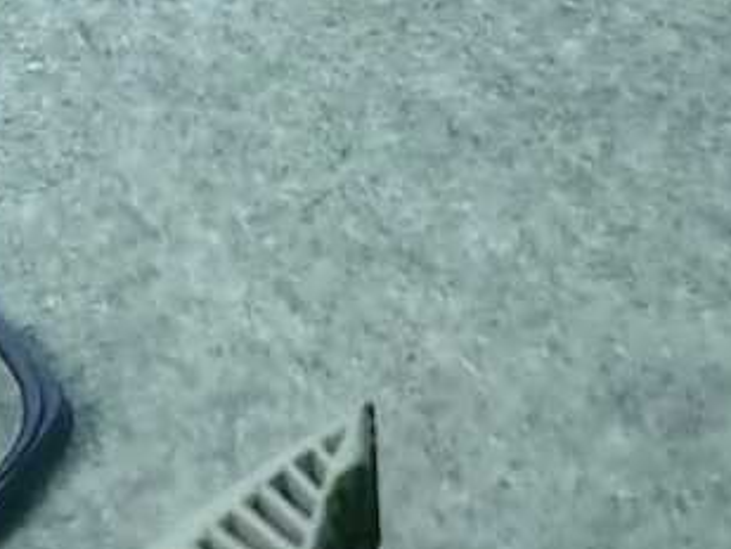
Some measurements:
- The surface at (197, 86) and the surface at (665, 386): which one is nearer to the camera?
- The surface at (665, 386).
- Compare the depth of the surface at (647, 481) and the surface at (540, 34). Which is farther?
- The surface at (540, 34).
- What's the range from the camera to the surface at (228, 107)? Roughly is fine.
- Around 7 in.
- Report the depth value at the surface at (486, 50). Roughly is fine.
- Around 8 in.
- Let me know the depth of the surface at (128, 27). Roughly is fine.
- Around 8 in.
- Calculate the distance from the surface at (647, 481) to the surface at (128, 27). Roughly is fine.
- Around 5 in.
